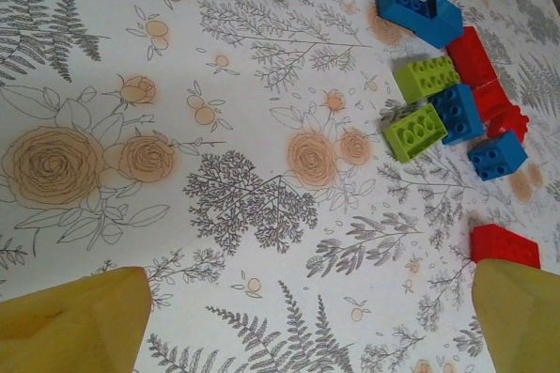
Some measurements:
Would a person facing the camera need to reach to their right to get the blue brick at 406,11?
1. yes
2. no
2.
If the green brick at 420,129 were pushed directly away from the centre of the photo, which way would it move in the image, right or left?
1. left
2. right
2.
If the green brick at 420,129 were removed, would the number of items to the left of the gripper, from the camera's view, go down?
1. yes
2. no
2.
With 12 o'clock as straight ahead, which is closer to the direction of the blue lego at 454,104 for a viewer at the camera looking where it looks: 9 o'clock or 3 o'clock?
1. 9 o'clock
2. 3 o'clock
2.
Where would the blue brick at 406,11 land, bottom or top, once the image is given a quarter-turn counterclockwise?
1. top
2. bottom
1.
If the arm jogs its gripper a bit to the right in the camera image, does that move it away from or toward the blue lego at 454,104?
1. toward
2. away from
1.
